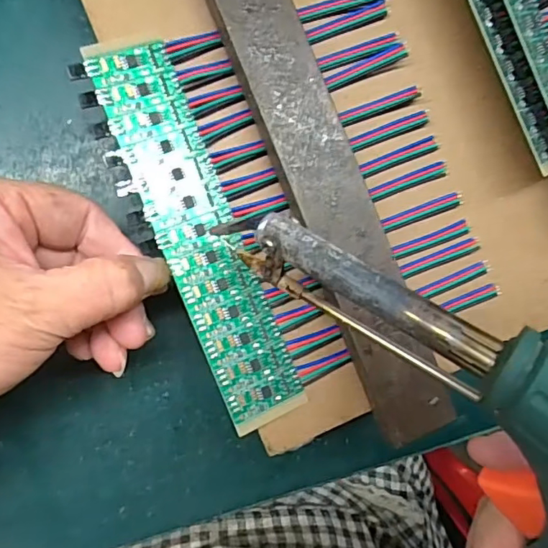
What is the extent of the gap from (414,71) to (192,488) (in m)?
0.22

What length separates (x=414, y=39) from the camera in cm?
23.2

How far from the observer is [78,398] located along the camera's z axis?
245 millimetres

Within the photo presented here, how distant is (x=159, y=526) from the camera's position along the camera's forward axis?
252 millimetres

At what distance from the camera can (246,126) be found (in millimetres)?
221

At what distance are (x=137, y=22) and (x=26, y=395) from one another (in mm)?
171

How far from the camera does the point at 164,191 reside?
0.21 m

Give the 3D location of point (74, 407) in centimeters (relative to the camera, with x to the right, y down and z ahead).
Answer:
(-9.3, 6.2, 24.5)

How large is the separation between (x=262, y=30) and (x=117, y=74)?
2.37 inches

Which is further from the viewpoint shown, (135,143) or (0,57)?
(0,57)

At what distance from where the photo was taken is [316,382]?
224 mm

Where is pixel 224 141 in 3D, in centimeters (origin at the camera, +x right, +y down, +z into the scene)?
(-2.1, -5.5, 22.0)

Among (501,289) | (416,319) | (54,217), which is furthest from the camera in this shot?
(501,289)

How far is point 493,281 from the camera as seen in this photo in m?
0.23

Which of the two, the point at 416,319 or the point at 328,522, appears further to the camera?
the point at 328,522

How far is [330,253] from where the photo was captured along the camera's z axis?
169mm

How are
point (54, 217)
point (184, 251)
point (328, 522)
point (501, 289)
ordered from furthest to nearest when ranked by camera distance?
1. point (328, 522)
2. point (501, 289)
3. point (184, 251)
4. point (54, 217)

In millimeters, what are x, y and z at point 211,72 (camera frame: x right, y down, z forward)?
(-26, -84, 219)

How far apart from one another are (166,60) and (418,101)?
0.11 metres

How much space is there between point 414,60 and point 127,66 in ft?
0.40

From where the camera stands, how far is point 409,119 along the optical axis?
0.757 ft

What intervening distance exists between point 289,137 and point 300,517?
203mm
